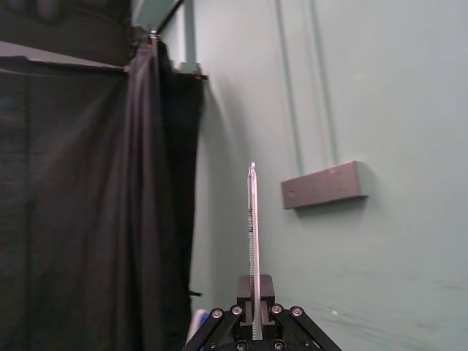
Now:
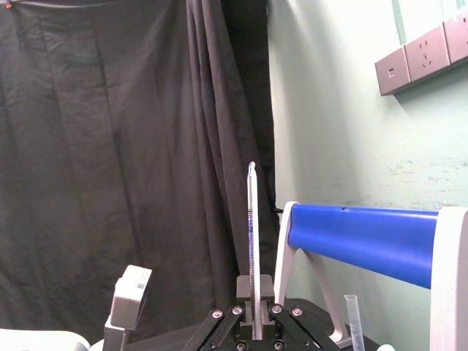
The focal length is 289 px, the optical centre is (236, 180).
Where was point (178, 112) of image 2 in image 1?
[103, 188]
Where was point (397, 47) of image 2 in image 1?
[296, 175]
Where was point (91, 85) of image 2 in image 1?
[10, 151]
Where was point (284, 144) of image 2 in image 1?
[203, 227]
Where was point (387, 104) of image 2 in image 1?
[288, 215]
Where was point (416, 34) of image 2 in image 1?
[309, 168]
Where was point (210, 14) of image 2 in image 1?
[149, 112]
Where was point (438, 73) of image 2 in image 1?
[322, 203]
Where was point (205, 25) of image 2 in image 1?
[143, 120]
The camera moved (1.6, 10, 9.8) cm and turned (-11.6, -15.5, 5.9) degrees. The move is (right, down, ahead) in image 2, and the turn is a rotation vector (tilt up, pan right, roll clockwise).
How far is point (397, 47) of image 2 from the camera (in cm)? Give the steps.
Same point in image 1: (296, 175)
Lens distortion: small
With the camera's turn undone = (296, 175) rotated by (11.6, 15.5, -5.9) degrees = (384, 100)
Shift in y = 100 - 47 = 53 px
Pixels from centre = 100 - 180 = -80 px
Depth = (focal length · move down - pixels from centre · move ahead) / shift = (289 · 10 - (-80) · 9.8) / 53 = (2890 - (-784)) / 53 = 3674 / 53 = 69.3 cm
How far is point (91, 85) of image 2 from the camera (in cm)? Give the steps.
Same point in image 1: (10, 151)
Lens distortion: small
With the camera's turn undone = (10, 151) rotated by (11.6, 15.5, -5.9) degrees = (107, 116)
Shift in y = 116 - 85 = 31 px
Pixels from centre = 116 - 180 = -64 px
Depth = (focal length · move down - pixels from centre · move ahead) / shift = (289 · 10 - (-64) · 9.8) / 31 = (2890 - (-627.2)) / 31 = 3517.2 / 31 = 113.5 cm
